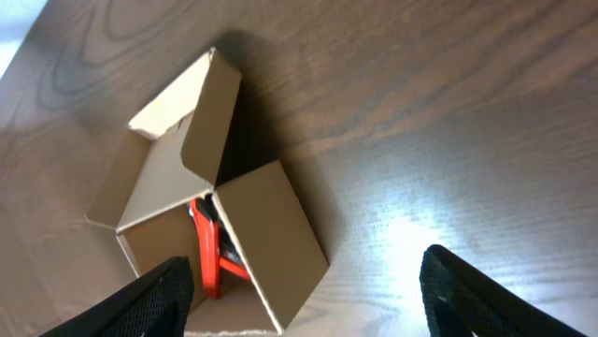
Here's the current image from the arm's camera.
Along the approach axis only, how far from the fingertips to the red cutter seen at (215, 261), in cm?
20 centimeters.
Compared with the jaws, is the red cutter seen at (215, 261) on the left or the right?
Left.
